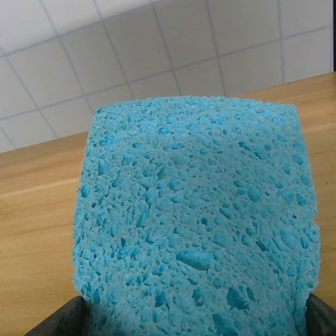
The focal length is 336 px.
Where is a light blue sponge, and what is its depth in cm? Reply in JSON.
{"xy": [197, 251], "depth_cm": 8.5}
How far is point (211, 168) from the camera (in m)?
0.098
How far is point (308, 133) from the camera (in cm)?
16.7
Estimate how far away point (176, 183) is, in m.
0.096
